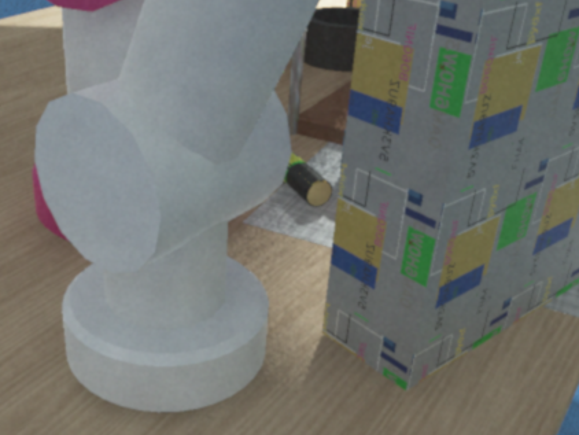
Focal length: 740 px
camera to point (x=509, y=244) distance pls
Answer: 15 in
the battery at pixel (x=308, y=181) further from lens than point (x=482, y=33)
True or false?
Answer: true
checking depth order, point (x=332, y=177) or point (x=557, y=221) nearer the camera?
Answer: point (x=557, y=221)
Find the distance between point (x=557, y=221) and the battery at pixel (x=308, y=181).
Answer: 7 in
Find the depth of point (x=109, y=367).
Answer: 13 in
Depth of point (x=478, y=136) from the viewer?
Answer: 13 in
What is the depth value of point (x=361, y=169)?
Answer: 14 in
